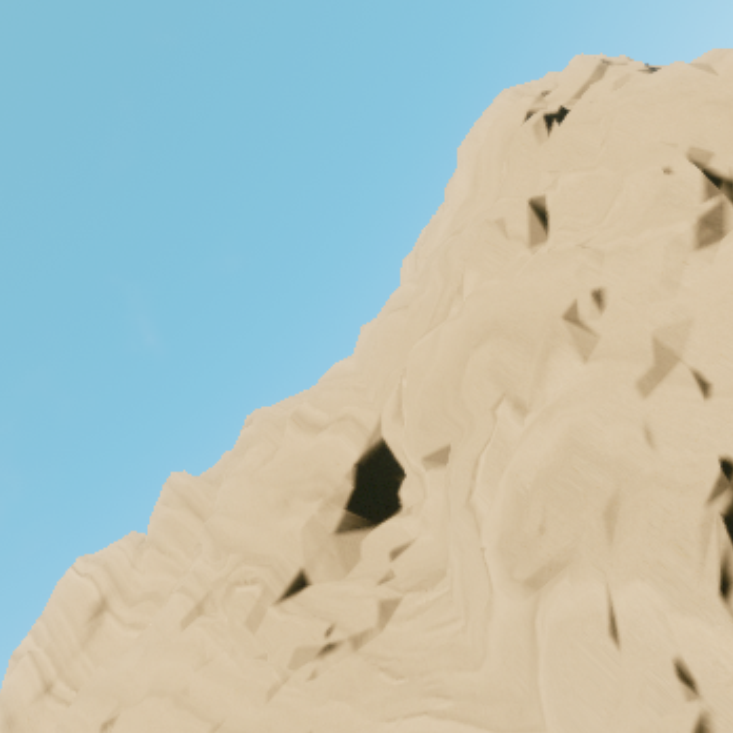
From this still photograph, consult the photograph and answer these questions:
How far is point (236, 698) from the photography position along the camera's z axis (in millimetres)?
16308

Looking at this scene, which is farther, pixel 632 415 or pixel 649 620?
pixel 632 415

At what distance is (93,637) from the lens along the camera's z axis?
23.7m

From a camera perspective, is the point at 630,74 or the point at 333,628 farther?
the point at 630,74

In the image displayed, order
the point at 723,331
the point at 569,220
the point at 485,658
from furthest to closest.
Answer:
the point at 569,220 > the point at 485,658 > the point at 723,331

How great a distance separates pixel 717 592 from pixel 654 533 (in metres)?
1.09

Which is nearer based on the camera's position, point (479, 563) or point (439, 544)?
point (479, 563)

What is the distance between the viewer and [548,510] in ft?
38.1

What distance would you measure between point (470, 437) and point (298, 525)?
20.6 feet

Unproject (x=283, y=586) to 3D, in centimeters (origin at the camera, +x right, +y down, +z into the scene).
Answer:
(-228, 592, 1767)

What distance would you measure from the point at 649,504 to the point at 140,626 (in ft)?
62.4

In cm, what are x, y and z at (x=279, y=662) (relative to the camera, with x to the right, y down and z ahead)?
(-223, 741, 1641)

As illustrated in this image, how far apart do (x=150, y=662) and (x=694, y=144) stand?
19018 mm

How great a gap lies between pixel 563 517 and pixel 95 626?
774 inches

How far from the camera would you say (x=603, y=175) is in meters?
15.8

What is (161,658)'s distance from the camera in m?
18.8

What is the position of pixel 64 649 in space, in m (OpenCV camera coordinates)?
(-11.10, 10.41, 23.33)

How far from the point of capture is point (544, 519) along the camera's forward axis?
459 inches

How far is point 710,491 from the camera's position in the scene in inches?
409

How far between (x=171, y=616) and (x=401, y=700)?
335 inches

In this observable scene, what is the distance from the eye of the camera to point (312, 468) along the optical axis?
750 inches

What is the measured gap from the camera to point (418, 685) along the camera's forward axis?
14034 mm

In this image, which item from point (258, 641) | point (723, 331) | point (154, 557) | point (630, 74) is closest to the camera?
point (723, 331)
